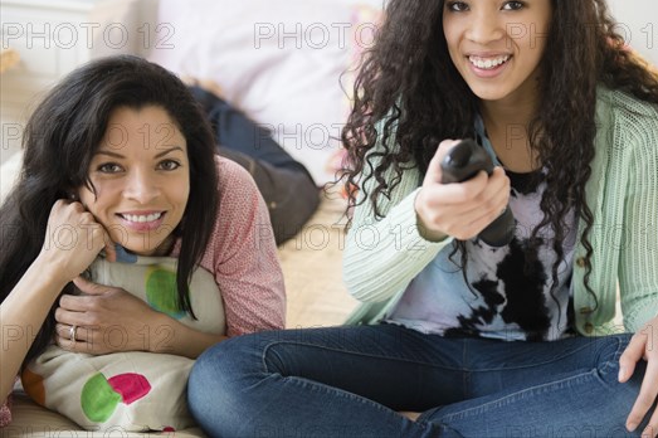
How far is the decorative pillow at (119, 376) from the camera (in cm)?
135.1
